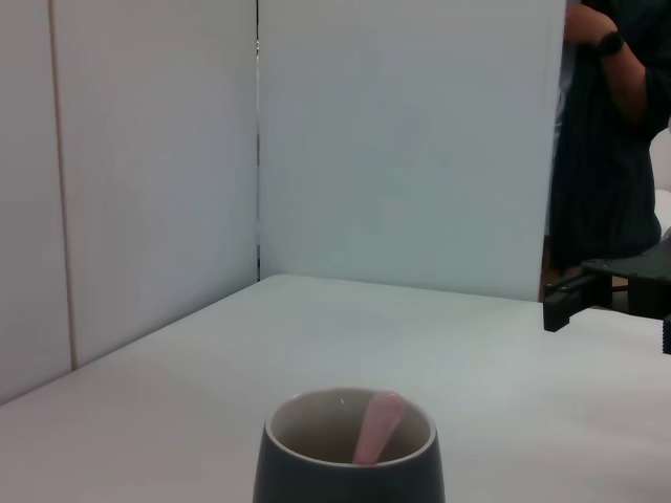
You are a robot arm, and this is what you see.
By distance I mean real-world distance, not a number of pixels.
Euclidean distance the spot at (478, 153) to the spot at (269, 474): 24 in
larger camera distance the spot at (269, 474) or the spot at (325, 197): the spot at (325, 197)
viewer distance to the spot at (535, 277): 32 in
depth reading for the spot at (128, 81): 24 in
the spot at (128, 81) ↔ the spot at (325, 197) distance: 13 in
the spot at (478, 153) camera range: 31 in
